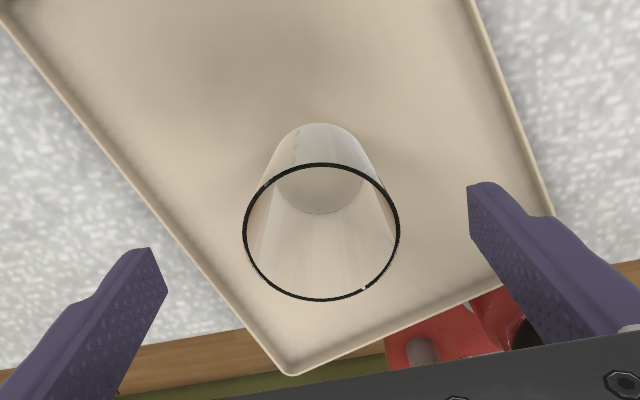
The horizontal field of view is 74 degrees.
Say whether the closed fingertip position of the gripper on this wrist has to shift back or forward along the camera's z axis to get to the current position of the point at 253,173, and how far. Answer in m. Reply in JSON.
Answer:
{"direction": "forward", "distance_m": 0.121}

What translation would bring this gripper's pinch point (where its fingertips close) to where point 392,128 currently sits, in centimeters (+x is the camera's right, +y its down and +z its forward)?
(4.8, -5.8, 11.0)

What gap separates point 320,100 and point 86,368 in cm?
18.9

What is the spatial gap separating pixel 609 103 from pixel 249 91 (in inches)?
8.62

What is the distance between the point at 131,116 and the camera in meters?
0.257

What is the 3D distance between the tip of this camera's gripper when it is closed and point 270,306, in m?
0.178

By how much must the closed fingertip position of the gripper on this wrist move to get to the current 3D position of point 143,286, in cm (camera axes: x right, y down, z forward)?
(-5.5, 1.4, -1.1)

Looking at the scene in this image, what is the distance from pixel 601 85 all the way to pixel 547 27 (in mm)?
51

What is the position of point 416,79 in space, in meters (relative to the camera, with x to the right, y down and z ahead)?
(0.056, -0.070, 0.250)

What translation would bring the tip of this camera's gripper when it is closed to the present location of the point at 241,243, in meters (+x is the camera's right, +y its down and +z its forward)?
(-0.050, 0.015, 0.141)

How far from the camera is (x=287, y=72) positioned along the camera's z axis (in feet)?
0.813

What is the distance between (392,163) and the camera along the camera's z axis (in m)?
0.271

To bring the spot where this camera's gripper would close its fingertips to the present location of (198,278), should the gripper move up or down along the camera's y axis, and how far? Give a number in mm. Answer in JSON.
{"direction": "down", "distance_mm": 42}

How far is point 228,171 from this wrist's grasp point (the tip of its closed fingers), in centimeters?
13.6

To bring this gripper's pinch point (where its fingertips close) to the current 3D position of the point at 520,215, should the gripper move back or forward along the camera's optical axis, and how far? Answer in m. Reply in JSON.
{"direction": "back", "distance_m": 0.034}

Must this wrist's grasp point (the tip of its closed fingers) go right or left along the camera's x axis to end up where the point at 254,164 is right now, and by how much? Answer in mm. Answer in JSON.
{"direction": "left", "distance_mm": 38}

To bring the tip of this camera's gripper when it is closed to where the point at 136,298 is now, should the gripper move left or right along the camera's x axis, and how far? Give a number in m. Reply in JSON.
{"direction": "left", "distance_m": 0.054}

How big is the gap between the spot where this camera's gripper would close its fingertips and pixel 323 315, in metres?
0.182

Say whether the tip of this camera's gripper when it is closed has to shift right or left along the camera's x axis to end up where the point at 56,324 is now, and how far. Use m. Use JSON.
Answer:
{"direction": "left", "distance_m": 0.068}

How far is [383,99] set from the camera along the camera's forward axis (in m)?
0.255
